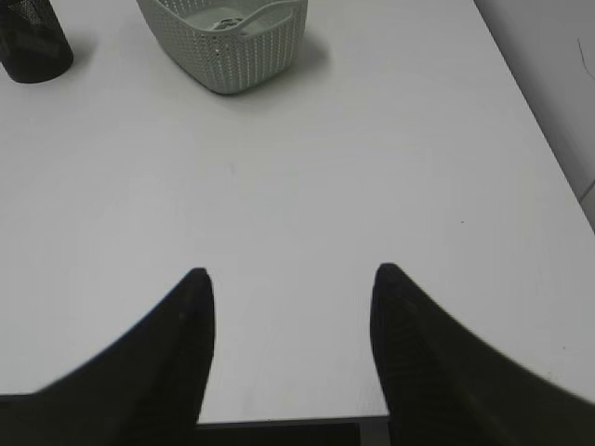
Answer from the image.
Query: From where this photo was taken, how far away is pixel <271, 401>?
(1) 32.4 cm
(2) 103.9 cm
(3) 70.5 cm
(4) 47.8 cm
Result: (1) 32.4 cm
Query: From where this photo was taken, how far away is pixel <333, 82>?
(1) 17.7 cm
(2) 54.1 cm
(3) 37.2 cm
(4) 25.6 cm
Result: (2) 54.1 cm
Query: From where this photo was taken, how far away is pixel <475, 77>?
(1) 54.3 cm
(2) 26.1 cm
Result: (1) 54.3 cm
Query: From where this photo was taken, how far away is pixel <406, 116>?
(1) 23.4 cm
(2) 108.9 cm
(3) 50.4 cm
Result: (3) 50.4 cm
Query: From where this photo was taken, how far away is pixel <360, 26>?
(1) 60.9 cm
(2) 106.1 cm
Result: (1) 60.9 cm
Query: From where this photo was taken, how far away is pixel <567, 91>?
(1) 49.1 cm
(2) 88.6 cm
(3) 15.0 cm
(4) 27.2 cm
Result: (1) 49.1 cm
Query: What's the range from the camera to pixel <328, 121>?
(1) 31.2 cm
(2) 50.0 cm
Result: (2) 50.0 cm
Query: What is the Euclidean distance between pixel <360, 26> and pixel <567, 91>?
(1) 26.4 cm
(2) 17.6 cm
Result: (1) 26.4 cm
